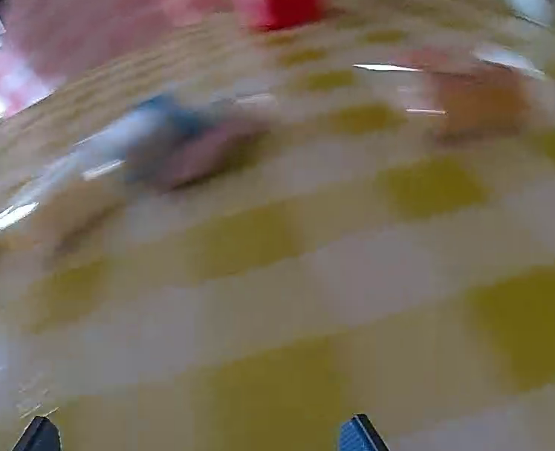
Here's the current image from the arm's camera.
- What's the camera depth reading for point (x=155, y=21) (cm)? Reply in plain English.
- Somewhere near 127.4 cm.
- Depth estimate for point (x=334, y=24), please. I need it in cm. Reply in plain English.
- 64.8 cm.
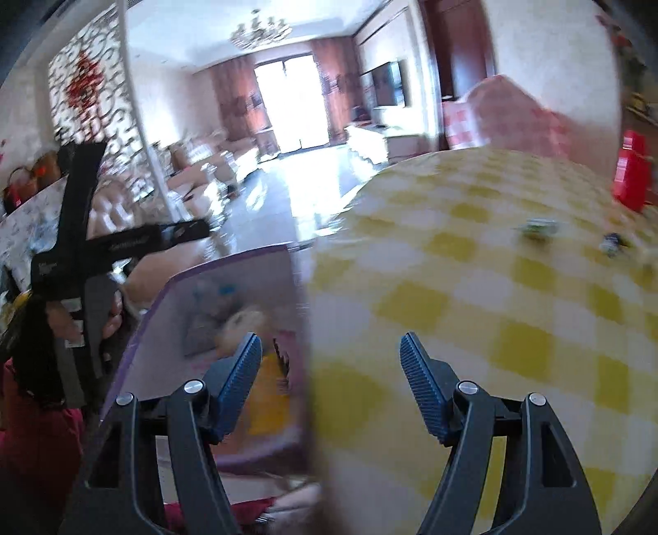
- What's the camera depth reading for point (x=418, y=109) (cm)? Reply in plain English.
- Somewhere near 248.6 cm.
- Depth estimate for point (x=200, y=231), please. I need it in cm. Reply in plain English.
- 19.5 cm.
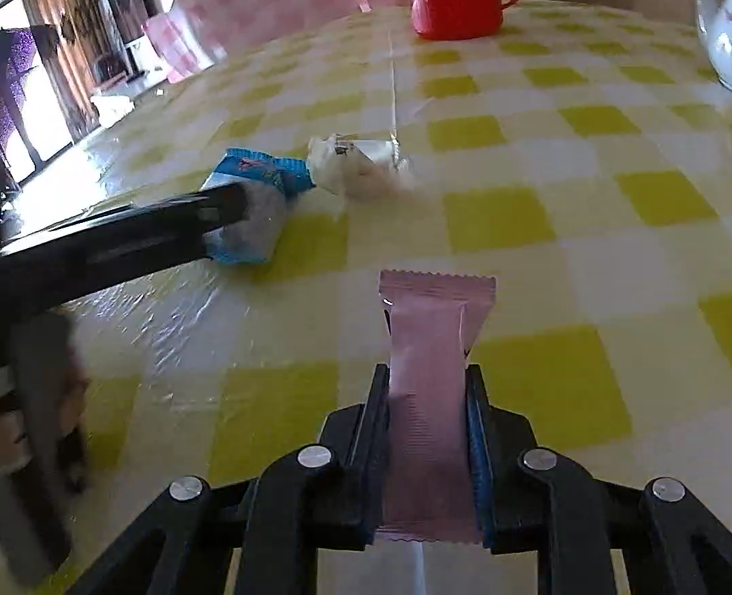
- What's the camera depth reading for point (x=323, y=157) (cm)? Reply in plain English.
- Somewhere near 24.4 cm.
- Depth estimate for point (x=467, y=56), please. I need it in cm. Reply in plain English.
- 43.5 cm.
